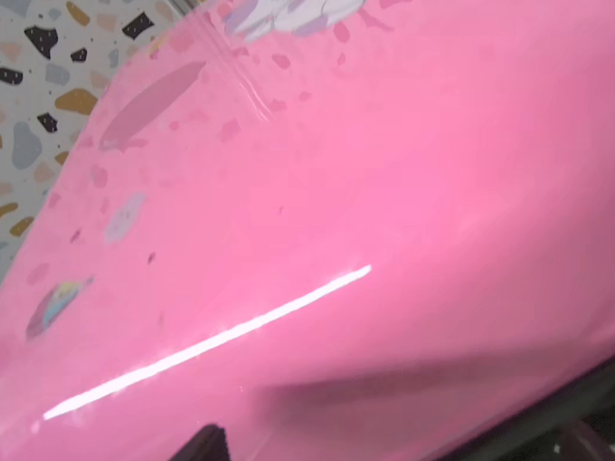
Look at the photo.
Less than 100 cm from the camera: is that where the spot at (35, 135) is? Yes.
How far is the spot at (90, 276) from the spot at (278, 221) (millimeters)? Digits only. 90
